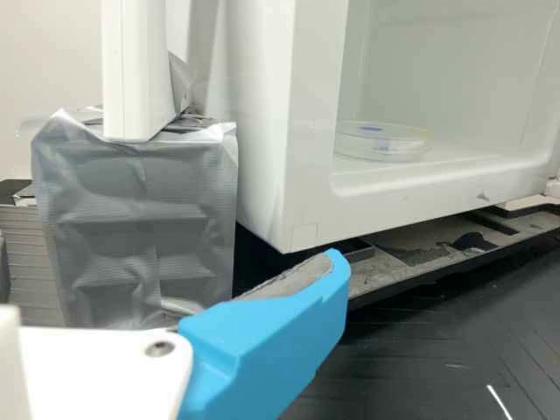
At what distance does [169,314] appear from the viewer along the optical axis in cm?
18.5

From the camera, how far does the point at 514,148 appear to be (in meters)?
0.309

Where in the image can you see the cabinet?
[263,115]

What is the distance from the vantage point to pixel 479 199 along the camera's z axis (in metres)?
0.263

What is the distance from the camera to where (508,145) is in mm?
312

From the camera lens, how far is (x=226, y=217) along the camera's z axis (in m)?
0.173
